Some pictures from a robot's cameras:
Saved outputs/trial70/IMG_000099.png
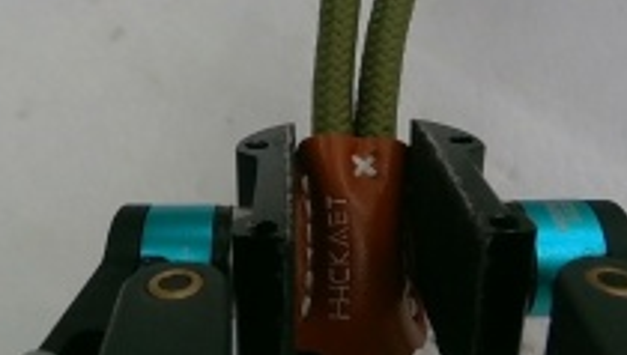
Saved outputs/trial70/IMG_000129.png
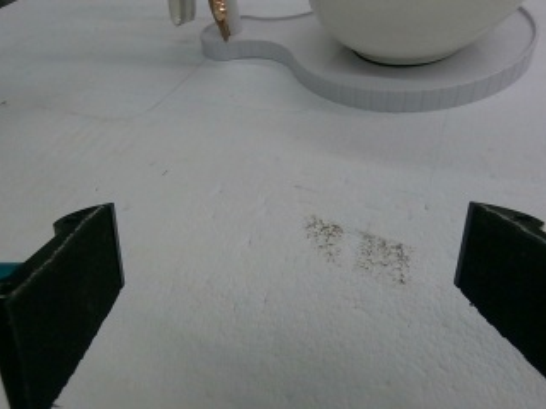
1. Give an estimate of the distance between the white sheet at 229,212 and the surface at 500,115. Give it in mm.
167
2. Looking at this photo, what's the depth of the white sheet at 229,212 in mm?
199
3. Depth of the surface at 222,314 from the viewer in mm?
159
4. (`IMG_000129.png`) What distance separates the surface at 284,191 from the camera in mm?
204
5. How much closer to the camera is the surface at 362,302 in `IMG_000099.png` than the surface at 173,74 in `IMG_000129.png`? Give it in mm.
224
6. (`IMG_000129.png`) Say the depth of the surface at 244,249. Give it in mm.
181
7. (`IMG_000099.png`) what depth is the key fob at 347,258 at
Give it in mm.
94
